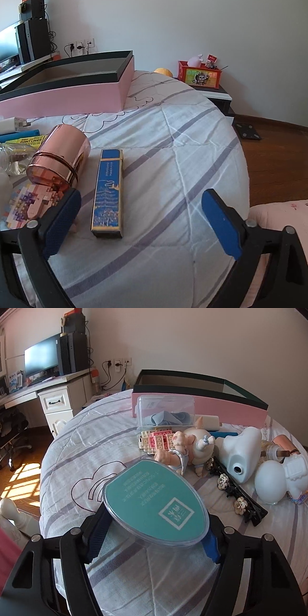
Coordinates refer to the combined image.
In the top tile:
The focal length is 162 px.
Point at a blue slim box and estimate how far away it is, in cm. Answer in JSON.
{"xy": [109, 190], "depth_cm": 11.4}
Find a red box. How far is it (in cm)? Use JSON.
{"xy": [200, 77], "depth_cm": 109.9}
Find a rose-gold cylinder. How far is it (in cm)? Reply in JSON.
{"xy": [59, 156], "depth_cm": 11.7}
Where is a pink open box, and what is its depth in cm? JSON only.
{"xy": [64, 92], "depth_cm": 21.0}
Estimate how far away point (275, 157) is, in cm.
109.0
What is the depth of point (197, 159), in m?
0.151
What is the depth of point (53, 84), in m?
0.202
